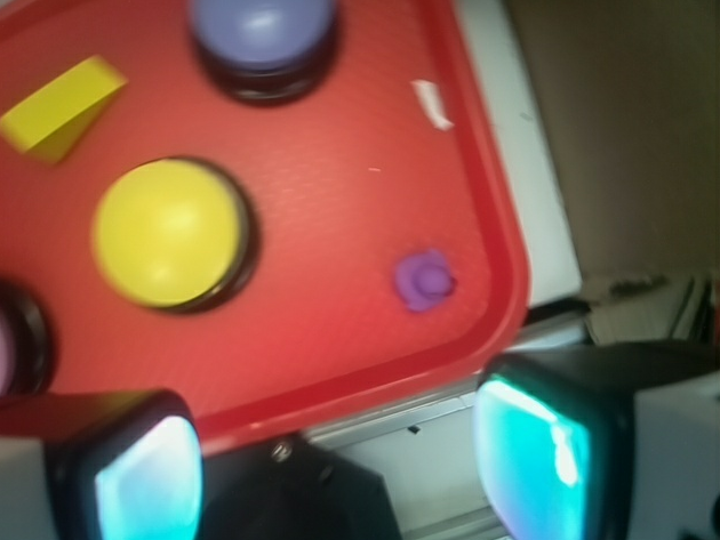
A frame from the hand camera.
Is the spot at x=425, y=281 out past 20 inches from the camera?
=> No.
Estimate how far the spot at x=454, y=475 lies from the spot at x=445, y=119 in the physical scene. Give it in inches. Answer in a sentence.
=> That's roughly 8.8 inches.
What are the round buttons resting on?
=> A red tray
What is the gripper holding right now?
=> Nothing
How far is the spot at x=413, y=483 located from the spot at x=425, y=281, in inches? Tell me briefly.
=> Roughly 5.2 inches.
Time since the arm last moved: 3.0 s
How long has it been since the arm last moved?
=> It has been 3.0 seconds since the arm last moved.
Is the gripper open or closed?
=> Open
